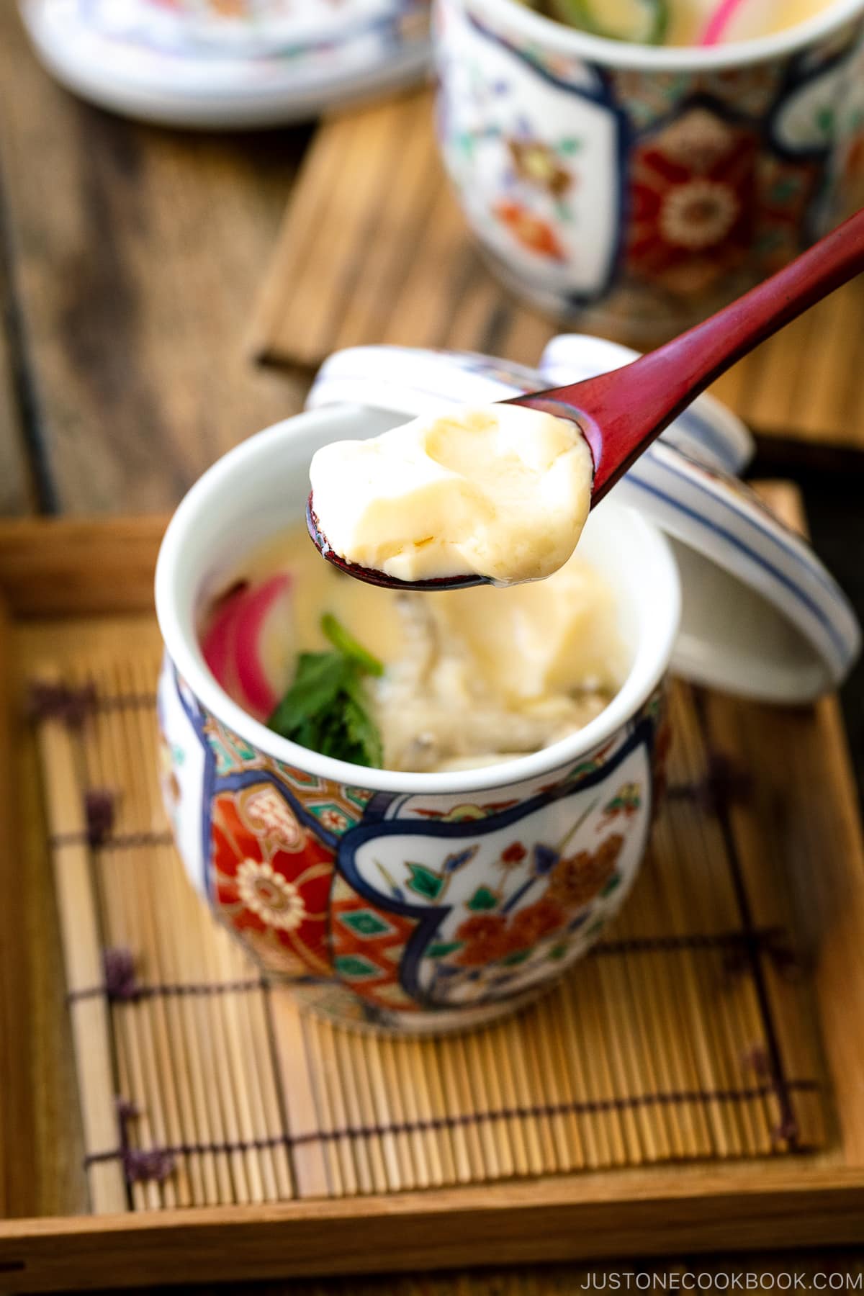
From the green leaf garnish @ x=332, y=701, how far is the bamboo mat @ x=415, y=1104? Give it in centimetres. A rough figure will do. About 7 cm.
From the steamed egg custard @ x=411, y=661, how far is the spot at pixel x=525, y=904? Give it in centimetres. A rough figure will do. About 4 cm.
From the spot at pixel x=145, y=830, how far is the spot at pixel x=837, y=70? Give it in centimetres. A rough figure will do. About 18 cm.
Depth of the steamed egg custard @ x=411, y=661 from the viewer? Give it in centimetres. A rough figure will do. About 35 cm.
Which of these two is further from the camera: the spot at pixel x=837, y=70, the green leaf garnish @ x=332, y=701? The spot at pixel x=837, y=70.
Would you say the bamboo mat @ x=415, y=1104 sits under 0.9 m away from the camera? Yes.
